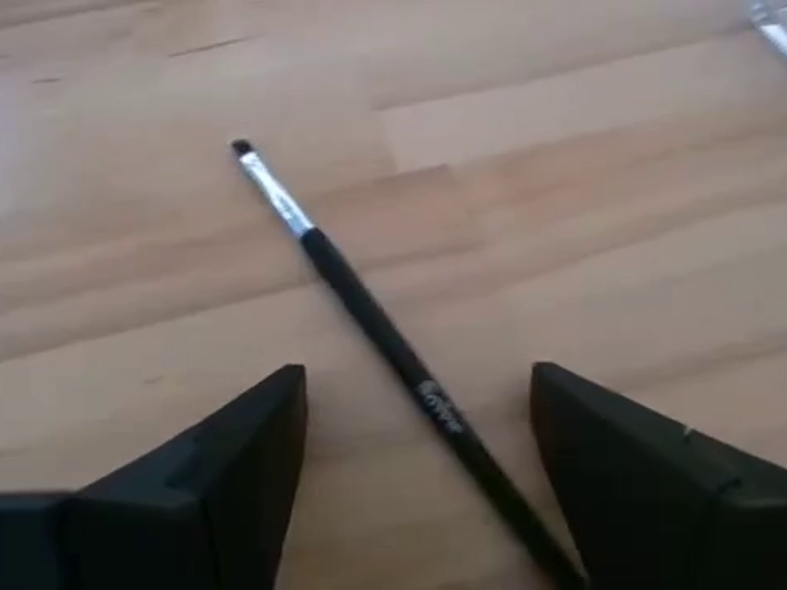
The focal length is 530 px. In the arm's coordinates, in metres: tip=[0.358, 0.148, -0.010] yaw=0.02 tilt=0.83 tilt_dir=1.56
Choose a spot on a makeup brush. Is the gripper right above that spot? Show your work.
Makeup brush: pixel (371, 330)
Where the gripper would land: (423, 392)
Gap right in the picture ≈ -0.012 m
Gap up in the picture ≈ 0.013 m
Picture right, in the arm's axes = (cos(yaw), sin(yaw)) = (cos(0.02), sin(0.02)) = (1.000, 0.020)
Picture up, in the arm's axes = (-sin(yaw), cos(yaw)) = (-0.020, 1.000)
Move = gap right · picture right + gap up · picture up = -0.012 · (1.000, 0.020) + 0.013 · (-0.020, 1.000) = (-0.012, 0.013) m
New position = tip + move = (0.358, 0.148) + (-0.012, 0.013) = (0.346, 0.161) m
Length of the move = √((-0.012)² + 0.013²) = 0.018 m
Lined up (within 0.02 m)? 0.018 < 0.02, so yes
